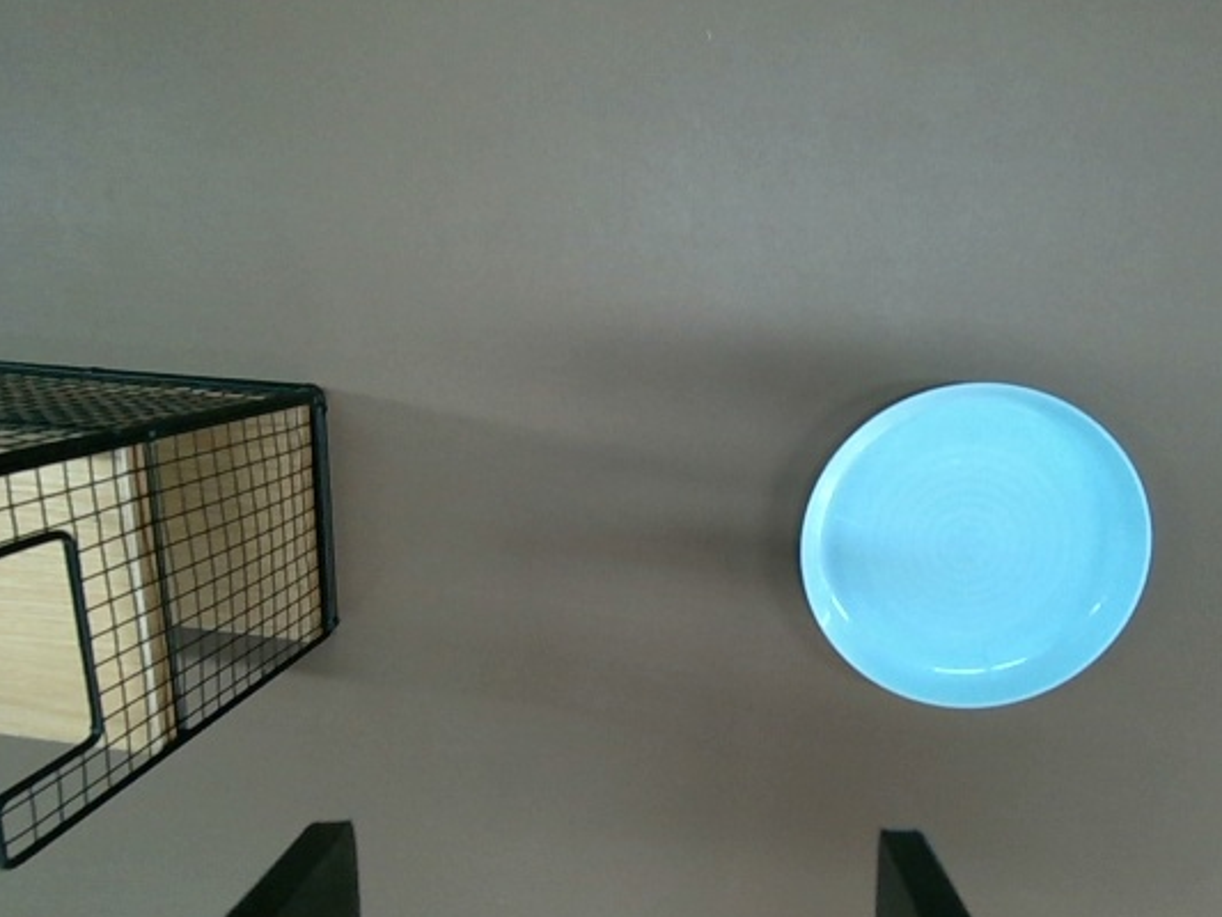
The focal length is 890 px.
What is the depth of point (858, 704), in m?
0.54
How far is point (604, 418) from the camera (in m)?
0.51
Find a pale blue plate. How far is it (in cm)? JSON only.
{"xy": [977, 530], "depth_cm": 49.6}
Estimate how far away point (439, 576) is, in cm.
55.0
